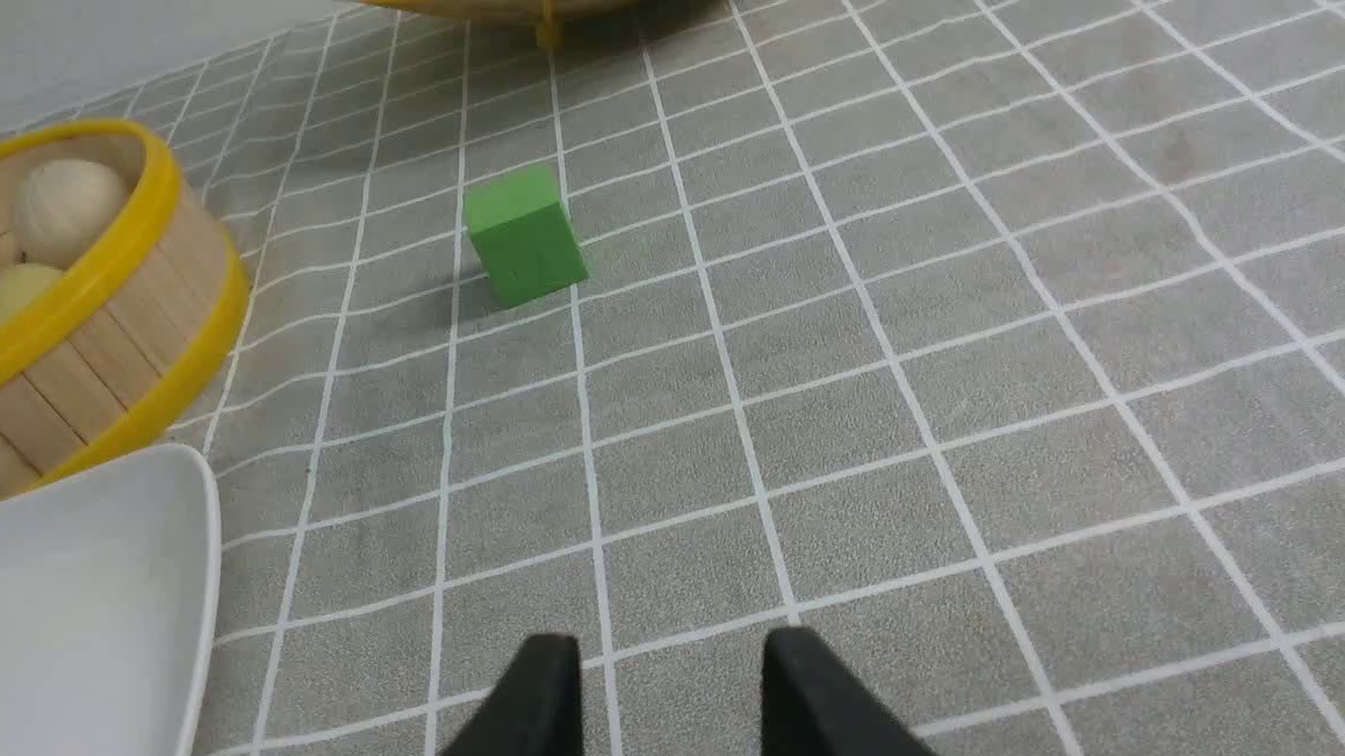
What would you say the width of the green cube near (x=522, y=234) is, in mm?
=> about 34 mm
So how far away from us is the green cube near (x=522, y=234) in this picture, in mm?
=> about 376 mm
